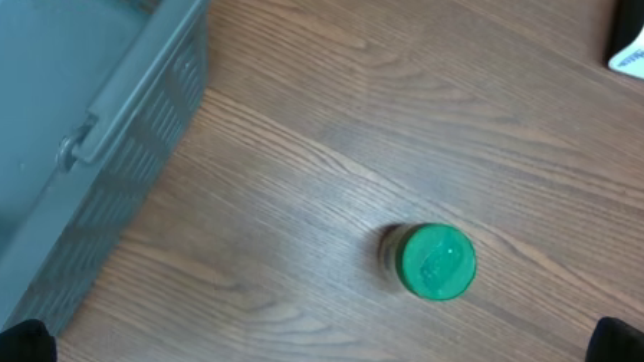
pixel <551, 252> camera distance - 19.7 inches.
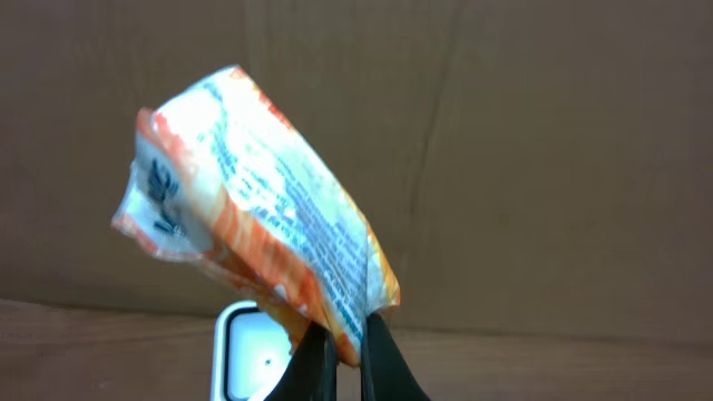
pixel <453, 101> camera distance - 11.0 inches.
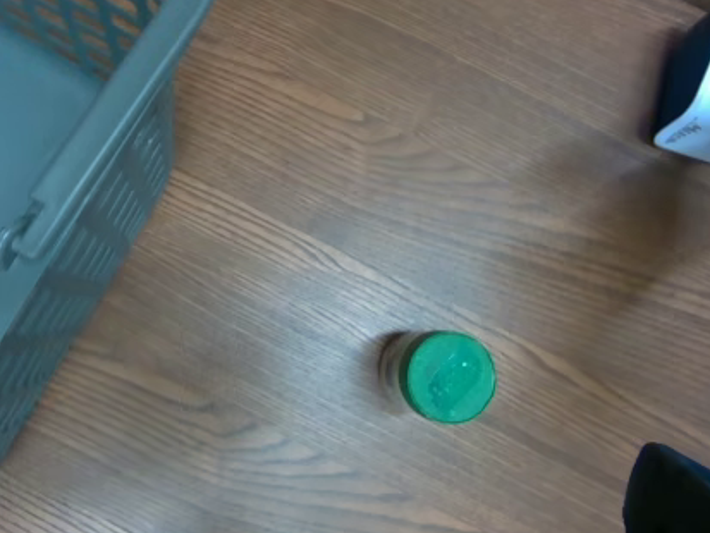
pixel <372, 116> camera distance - 20.0 inches.
